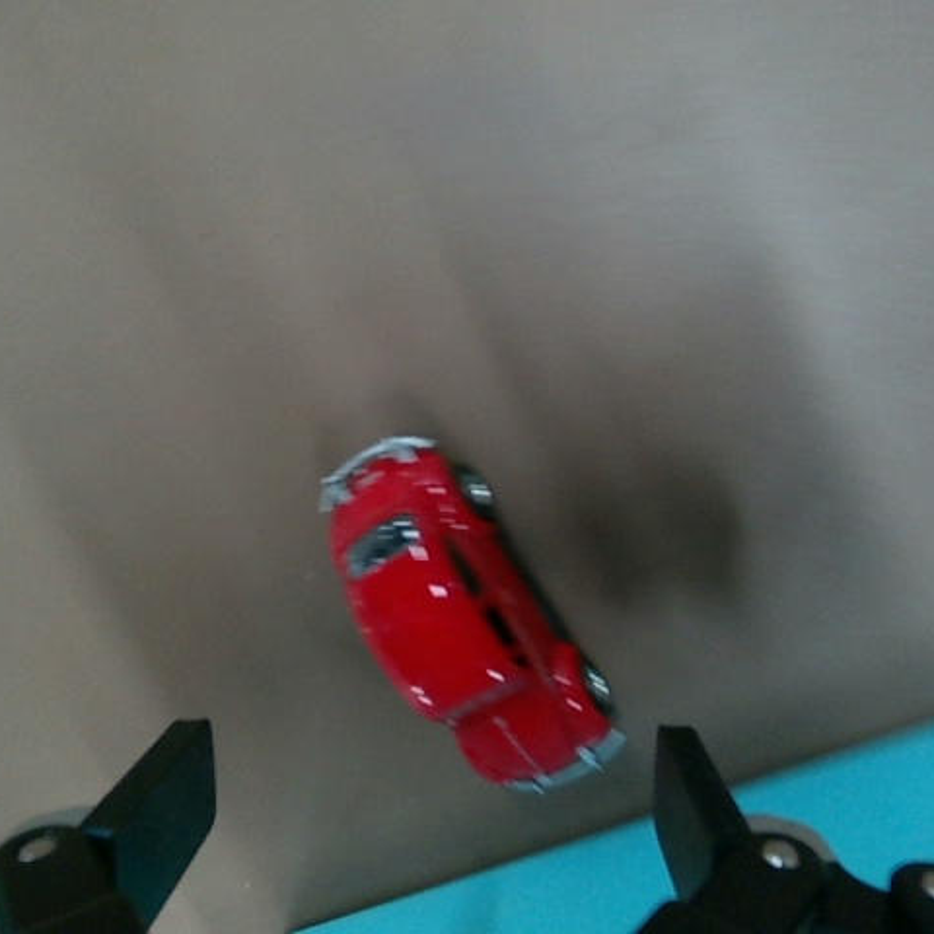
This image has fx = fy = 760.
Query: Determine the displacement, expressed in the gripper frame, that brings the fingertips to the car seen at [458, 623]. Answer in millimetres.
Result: 3 mm to the right, 18 mm up and 29 mm forward
